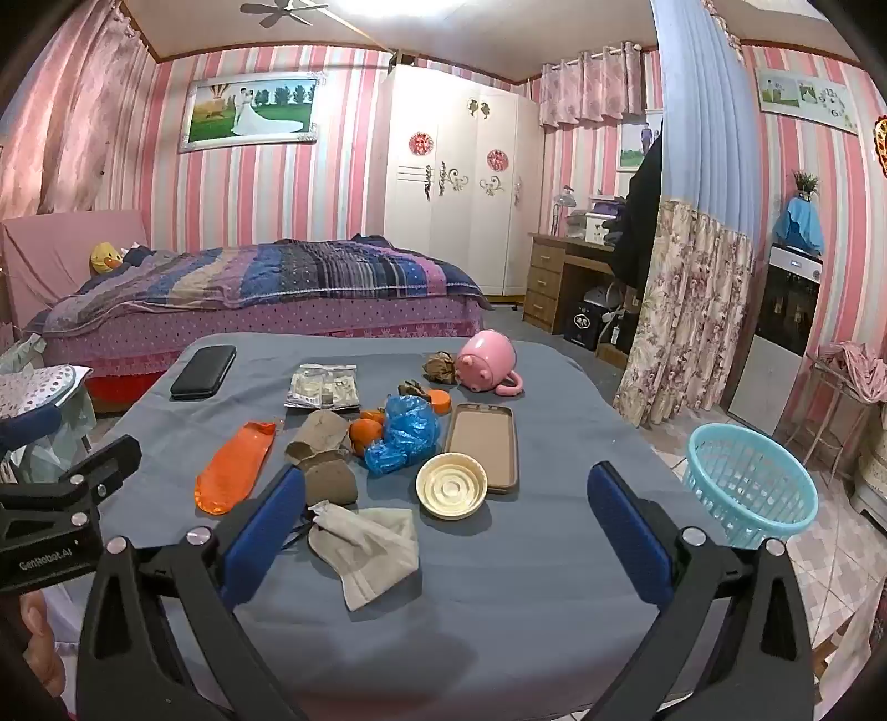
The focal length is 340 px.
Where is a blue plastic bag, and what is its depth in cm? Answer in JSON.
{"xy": [411, 429], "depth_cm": 32.2}
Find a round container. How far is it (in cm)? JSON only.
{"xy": [450, 484], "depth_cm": 29.6}
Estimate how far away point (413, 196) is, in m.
2.554
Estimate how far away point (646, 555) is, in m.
0.064
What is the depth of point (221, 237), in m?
2.462
